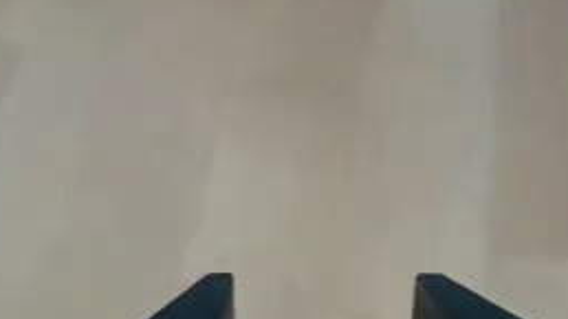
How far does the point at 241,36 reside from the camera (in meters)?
0.285

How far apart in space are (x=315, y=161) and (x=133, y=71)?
86 millimetres

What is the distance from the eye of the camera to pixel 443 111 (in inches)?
9.98

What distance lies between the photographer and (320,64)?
0.893 feet

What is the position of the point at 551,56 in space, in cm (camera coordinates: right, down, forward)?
(9.6, -3.7, 26.2)

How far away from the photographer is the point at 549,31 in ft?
0.881

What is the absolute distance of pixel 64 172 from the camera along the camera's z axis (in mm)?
256

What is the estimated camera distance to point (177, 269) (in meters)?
0.229

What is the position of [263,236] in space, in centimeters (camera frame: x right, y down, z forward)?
(-0.7, 2.5, 23.3)

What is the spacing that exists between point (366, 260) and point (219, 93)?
0.291 feet

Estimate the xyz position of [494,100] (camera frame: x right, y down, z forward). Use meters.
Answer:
(0.073, -0.021, 0.254)

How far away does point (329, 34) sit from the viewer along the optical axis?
281 millimetres

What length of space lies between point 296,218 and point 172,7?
0.116m

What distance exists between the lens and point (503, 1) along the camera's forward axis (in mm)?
280

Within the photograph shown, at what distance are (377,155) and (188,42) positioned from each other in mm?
93

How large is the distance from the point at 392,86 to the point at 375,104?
10mm

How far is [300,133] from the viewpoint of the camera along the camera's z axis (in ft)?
0.836
